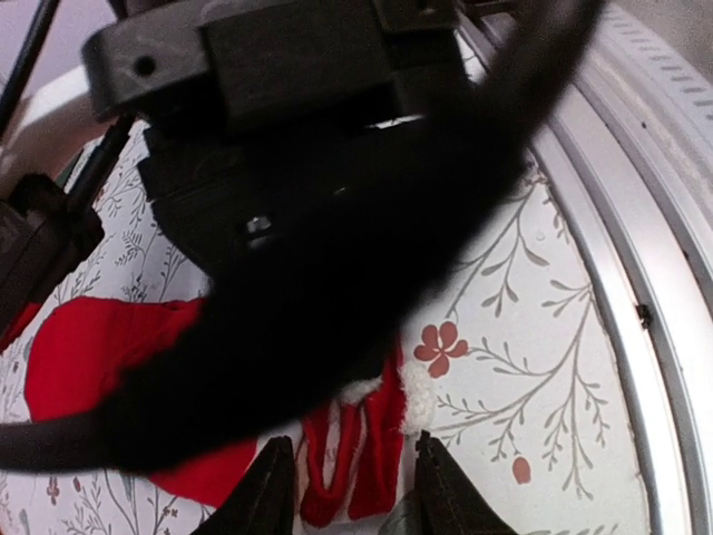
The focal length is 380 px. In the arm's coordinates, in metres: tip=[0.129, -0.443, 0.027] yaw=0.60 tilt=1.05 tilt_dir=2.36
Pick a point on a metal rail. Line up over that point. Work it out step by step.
Metal rail: pixel (657, 256)
Going straight down, the gripper lands at: (368, 456)
Gap right in the image ~ 0.112 m
Gap up in the image ~ 0.053 m
Image right, in the arm's axes = (cos(yaw), sin(yaw)) = (cos(0.60), sin(0.60)) = (0.825, 0.565)
Image up, in the arm's axes = (-sin(yaw), cos(yaw)) = (-0.565, 0.825)
Move = gap right * image right + gap up * image up = 0.112 * (0.825, 0.565) + 0.053 * (-0.565, 0.825) = (0.062, 0.107) m
Goal = tip + move = (0.129, -0.443) + (0.062, 0.107) = (0.191, -0.336) m
Length of the move = sqrt(0.062**2 + 0.107**2) = 0.124 m
Lined up before moving (within 0.02 m)? 0.124 >= 0.02, so no
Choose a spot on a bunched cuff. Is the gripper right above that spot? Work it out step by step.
Bunched cuff: pixel (357, 457)
Going straight down, the gripper lands at: (368, 456)
Gap right in the image ~ -0.004 m
Gap up in the image ~ 0.000 m
Image right, in the arm's axes = (cos(yaw), sin(yaw)) = (cos(0.60), sin(0.60)) = (0.825, 0.565)
Image up, in the arm's axes = (-sin(yaw), cos(yaw)) = (-0.565, 0.825)
Move = gap right * image right + gap up * image up = -0.004 * (0.825, 0.565) + 0.000 * (-0.565, 0.825) = (-0.003, -0.002) m
Goal = tip + move = (0.129, -0.443) + (-0.003, -0.002) = (0.126, -0.445) m
Length of the move = sqrt((-0.003)**2 + (-0.002)**2) = 0.004 m
Lined up (within 0.02 m)? 0.004 < 0.02, so yes
